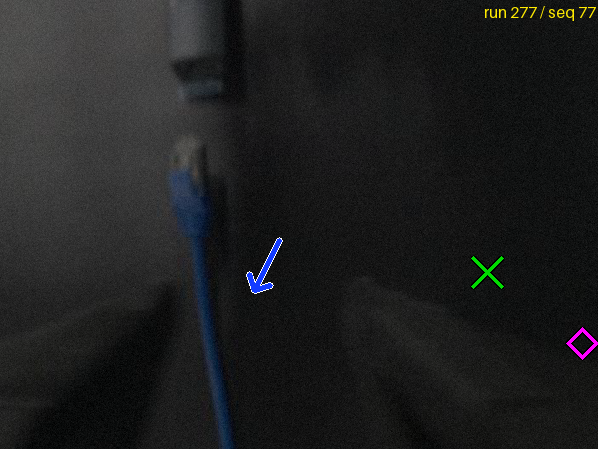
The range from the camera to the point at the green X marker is 29.8 cm.
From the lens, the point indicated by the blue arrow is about 30.0 cm away.
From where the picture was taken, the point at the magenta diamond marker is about 28.9 cm away.
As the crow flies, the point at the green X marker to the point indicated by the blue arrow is 8.3 cm.
